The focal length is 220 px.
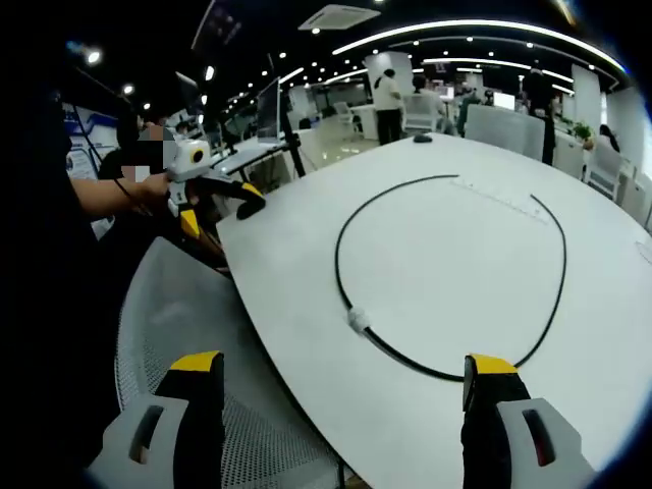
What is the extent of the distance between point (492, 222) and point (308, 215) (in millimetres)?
422

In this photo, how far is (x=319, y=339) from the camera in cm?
26.3

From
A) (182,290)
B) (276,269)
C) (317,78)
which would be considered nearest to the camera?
(182,290)

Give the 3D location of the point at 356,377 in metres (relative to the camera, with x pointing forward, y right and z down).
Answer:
(0.214, 0.023, 0.140)

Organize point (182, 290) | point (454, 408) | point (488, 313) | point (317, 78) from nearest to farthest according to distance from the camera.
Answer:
1. point (454, 408)
2. point (488, 313)
3. point (182, 290)
4. point (317, 78)

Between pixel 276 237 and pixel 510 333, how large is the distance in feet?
1.549

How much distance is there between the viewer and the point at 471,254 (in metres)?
0.311

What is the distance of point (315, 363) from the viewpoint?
237 mm

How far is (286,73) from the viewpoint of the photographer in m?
4.166

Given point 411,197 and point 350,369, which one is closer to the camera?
point 350,369

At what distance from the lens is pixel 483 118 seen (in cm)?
76.4

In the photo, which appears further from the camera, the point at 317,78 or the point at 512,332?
the point at 317,78

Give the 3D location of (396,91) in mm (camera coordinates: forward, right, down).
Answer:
(2464, 916, -2426)

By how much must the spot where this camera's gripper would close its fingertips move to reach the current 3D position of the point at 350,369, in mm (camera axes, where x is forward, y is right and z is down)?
(98, 14, 72)

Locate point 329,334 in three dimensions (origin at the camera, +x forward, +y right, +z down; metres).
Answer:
(0.265, -0.008, 0.105)

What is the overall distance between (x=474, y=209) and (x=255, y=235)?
516 mm

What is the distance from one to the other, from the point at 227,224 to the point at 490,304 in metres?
0.670

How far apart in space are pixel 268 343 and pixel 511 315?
1.113 ft

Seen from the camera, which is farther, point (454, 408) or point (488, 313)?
point (488, 313)

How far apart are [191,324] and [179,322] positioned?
0.019 meters

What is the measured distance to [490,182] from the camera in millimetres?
480

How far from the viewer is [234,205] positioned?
1.842 meters

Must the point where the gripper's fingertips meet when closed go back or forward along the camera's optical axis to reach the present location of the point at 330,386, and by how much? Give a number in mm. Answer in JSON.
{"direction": "forward", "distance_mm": 85}

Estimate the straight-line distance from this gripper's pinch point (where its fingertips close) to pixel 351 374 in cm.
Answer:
12.1

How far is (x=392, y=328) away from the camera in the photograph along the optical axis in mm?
253

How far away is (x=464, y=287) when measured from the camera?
26.8cm

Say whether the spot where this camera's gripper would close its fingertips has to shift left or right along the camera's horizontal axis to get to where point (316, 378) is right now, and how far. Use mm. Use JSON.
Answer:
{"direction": "left", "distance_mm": 26}
